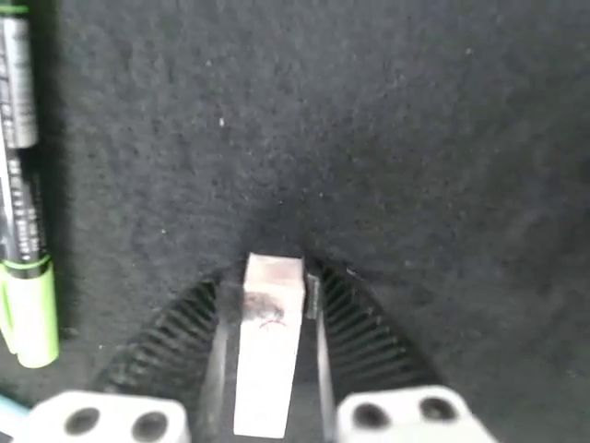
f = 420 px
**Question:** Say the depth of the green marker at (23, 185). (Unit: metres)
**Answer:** 0.104 m

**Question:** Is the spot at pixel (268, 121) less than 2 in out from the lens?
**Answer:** no

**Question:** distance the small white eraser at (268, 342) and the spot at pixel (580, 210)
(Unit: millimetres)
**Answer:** 87 mm

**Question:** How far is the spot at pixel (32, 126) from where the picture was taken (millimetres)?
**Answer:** 98 mm

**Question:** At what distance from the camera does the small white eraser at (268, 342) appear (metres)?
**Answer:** 0.120 m

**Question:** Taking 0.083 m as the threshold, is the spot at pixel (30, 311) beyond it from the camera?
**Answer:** yes

